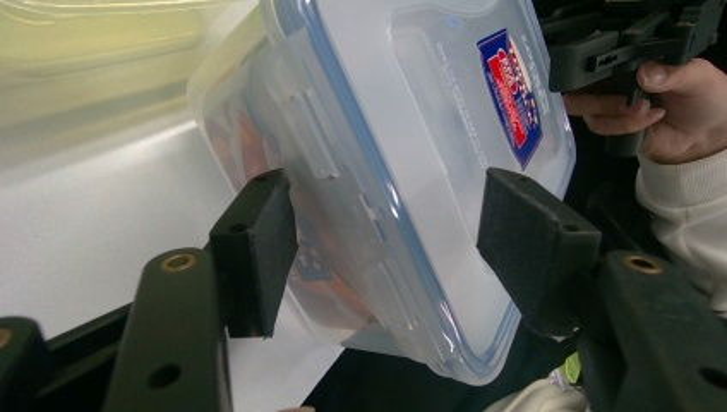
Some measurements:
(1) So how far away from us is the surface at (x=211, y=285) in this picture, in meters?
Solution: approximately 0.06 m
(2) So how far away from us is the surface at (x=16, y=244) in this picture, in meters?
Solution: approximately 0.10 m
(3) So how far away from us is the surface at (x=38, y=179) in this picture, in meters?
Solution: approximately 0.11 m
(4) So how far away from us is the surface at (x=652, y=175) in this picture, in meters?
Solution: approximately 0.29 m
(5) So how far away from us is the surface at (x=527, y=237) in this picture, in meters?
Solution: approximately 0.09 m
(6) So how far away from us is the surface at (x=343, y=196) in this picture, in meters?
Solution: approximately 0.09 m
